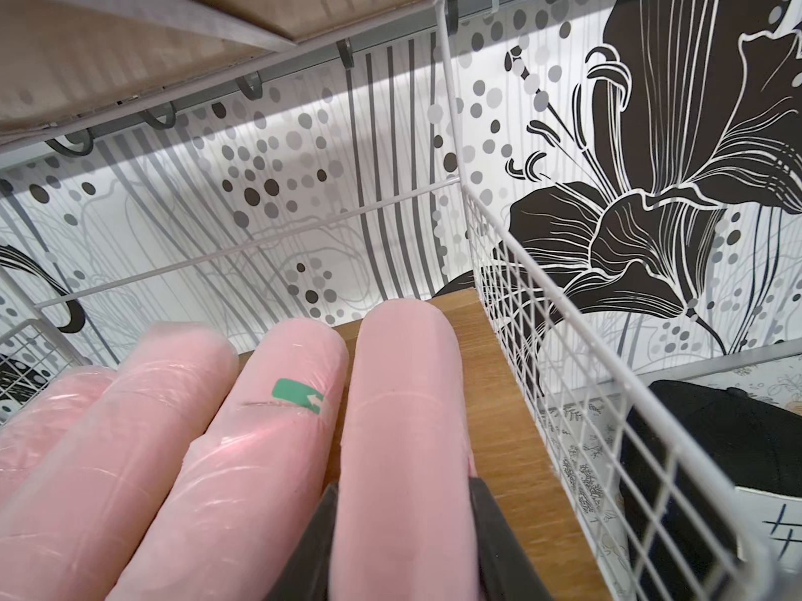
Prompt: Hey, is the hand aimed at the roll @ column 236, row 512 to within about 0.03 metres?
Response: no

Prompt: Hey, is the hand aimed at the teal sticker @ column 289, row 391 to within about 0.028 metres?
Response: no

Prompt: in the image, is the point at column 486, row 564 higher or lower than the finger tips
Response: In the image, the point at column 486, row 564 appears lower than the finger tips.

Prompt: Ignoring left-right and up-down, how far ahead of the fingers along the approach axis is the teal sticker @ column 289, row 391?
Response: 50 millimetres.

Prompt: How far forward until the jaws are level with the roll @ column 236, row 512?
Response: Around 6 millimetres forward.

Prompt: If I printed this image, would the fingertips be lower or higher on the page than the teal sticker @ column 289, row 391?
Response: In the image, the fingertips appear lower than the teal sticker @ column 289, row 391.

